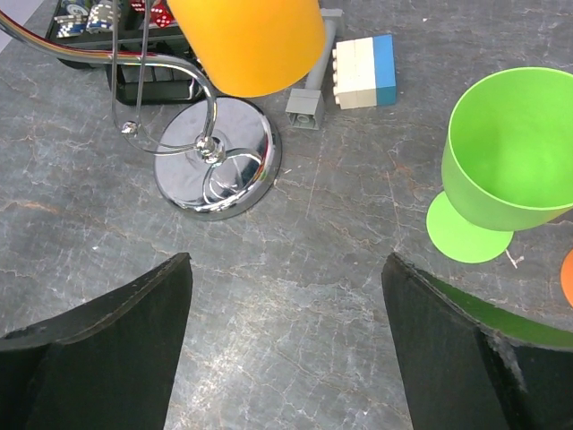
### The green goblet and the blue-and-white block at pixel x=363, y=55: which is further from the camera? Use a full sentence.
For the green goblet versus the blue-and-white block at pixel x=363, y=55, the deeper object is the blue-and-white block.

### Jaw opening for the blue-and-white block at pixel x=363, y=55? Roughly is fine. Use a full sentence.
A gripper closing on the blue-and-white block at pixel x=363, y=55 needs an opening of about 6 centimeters.

